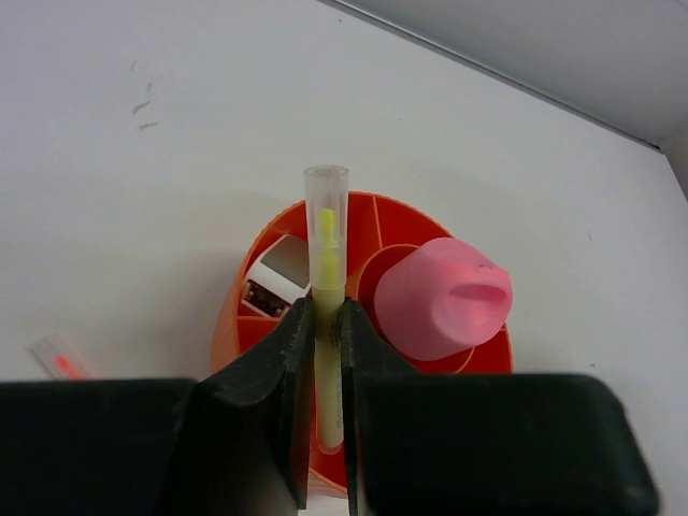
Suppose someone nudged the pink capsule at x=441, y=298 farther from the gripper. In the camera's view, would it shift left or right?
Right
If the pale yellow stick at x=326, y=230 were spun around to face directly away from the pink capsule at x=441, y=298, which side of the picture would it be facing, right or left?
Left
